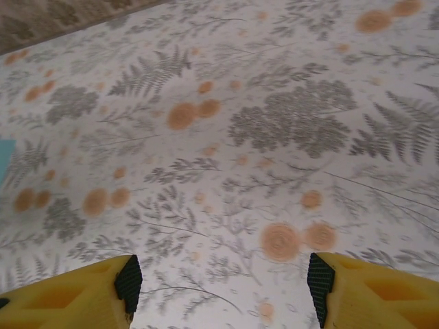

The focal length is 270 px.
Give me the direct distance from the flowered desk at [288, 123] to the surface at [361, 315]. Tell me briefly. Looks like 11 inches.
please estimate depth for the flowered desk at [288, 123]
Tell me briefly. Roughly 13 inches.
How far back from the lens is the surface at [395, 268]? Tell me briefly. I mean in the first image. About 9 inches from the camera.
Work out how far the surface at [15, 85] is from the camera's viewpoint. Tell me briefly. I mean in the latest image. Maybe 23 inches.
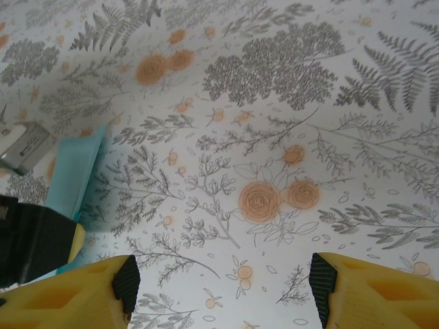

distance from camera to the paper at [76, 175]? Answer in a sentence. The depth is 13 inches.
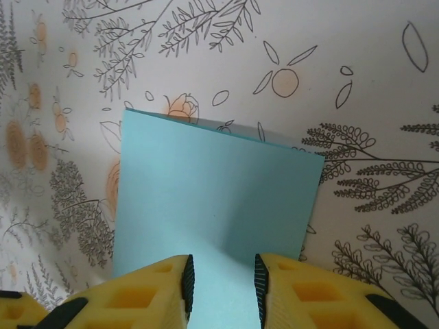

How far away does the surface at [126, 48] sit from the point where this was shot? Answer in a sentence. Its depth is about 5 inches.
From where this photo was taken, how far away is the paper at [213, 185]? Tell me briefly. 4 inches from the camera.
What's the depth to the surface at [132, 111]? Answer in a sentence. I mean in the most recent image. That's 5 inches.
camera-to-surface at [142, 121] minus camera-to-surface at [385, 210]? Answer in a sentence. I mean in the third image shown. The surface at [142, 121] is 2 inches farther back.
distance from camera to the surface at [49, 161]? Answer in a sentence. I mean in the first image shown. Its depth is about 17 inches.
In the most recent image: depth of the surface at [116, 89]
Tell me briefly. Roughly 5 inches from the viewpoint.
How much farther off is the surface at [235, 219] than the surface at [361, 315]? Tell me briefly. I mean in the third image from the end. Looks like 9 inches.
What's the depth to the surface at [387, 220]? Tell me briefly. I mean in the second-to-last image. Close to 9 inches.
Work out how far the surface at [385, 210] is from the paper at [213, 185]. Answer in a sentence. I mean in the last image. It comes to 2 inches.
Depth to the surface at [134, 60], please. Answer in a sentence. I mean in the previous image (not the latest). That's 14 inches.
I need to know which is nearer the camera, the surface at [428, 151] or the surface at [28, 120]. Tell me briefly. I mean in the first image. Should be the surface at [428, 151].
